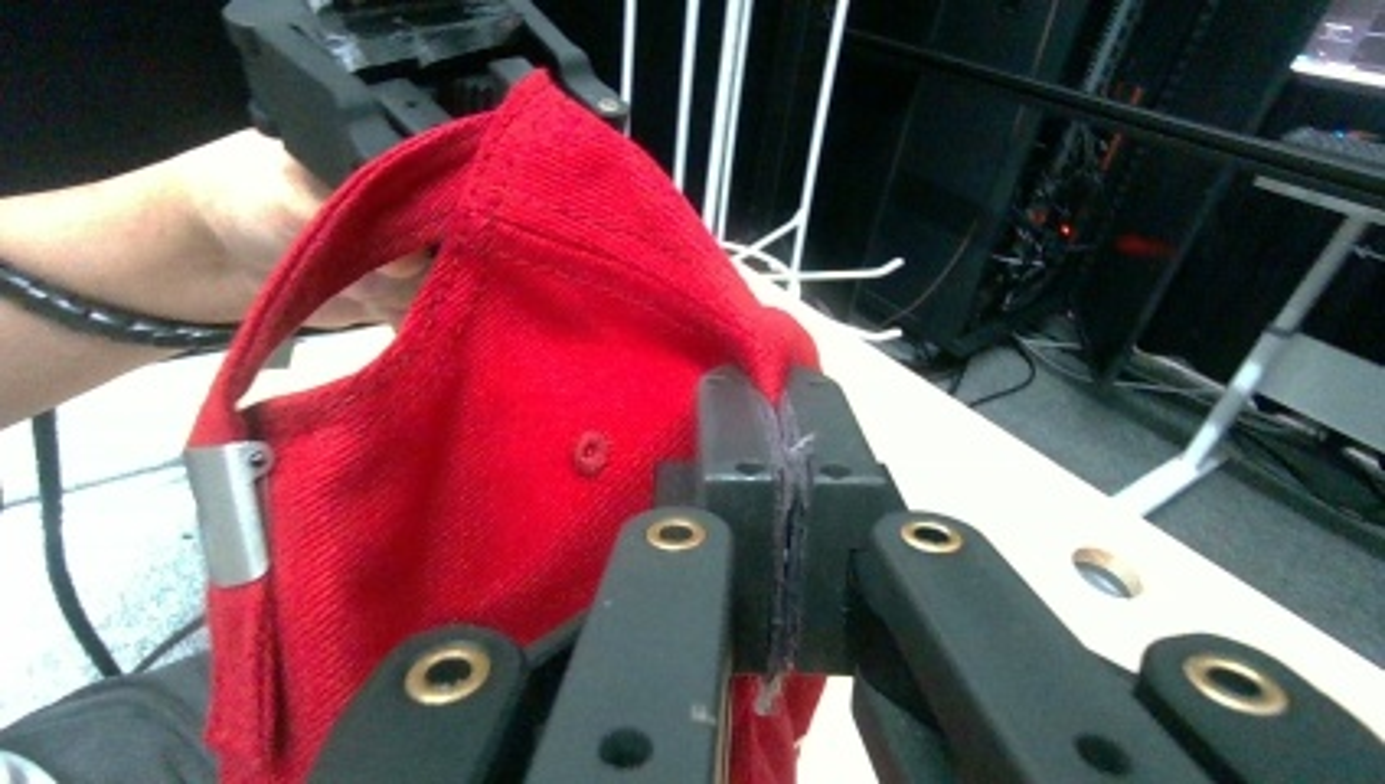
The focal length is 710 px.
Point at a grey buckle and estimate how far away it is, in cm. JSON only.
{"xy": [227, 468], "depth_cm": 9.6}
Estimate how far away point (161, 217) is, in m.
0.240
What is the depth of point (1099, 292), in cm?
190.3
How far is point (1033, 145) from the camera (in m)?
1.584
